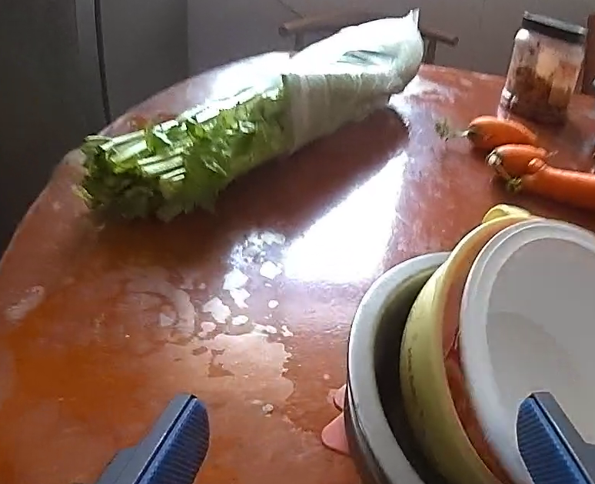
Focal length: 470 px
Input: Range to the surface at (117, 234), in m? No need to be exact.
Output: 0.32 metres, roughly.
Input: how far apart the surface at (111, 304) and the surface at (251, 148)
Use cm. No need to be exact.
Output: About 16 centimetres, straight-line.
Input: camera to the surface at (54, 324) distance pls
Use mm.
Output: Maybe 254 millimetres.
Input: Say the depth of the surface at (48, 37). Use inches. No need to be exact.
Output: It's 28 inches away.
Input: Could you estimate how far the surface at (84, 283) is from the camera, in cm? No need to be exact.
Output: Somewhere near 28 centimetres.
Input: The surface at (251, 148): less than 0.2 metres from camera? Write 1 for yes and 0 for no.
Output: 0
